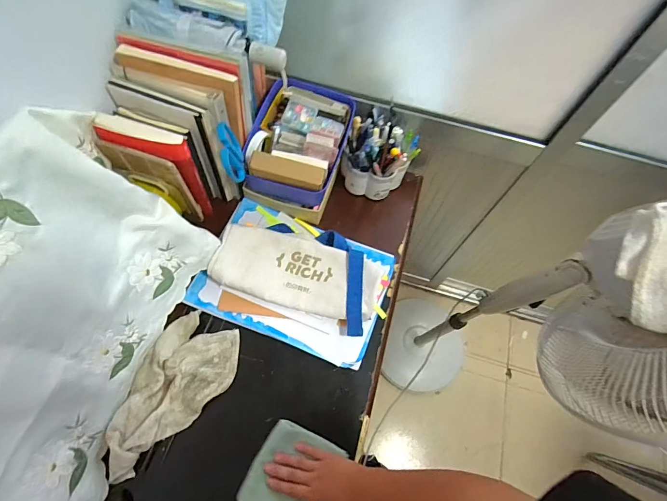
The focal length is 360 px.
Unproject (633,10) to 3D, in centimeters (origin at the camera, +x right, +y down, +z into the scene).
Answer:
(46.8, -37.3, 55.8)

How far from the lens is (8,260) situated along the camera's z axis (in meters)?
0.457

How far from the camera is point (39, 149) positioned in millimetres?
470

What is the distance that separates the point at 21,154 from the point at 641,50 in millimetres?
895

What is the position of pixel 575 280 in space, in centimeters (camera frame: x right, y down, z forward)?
(41.3, 5.2, 61.1)

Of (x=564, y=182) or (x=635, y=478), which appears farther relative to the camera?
(x=635, y=478)

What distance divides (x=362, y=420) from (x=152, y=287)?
1.468 feet

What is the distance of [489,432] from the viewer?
4.521 feet

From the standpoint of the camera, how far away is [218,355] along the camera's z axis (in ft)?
2.205

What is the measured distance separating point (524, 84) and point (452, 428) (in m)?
1.220

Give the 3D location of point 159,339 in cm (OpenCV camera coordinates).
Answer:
(-32.1, 16.3, 65.9)

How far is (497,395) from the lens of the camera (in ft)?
4.679

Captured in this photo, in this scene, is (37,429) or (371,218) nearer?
(37,429)

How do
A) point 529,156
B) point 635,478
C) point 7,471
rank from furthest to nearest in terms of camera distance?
point 635,478 > point 529,156 > point 7,471

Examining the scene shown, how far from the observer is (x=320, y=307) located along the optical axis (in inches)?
27.90

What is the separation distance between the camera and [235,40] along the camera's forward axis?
24.10 inches

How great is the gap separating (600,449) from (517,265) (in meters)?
0.679

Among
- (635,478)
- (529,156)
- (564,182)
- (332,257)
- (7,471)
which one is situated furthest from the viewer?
(635,478)

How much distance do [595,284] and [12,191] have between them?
0.857 meters

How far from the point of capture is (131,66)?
0.607 m

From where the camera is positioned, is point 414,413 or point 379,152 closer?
point 379,152

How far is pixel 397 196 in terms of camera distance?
0.891 m

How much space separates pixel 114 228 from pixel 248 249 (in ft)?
0.771
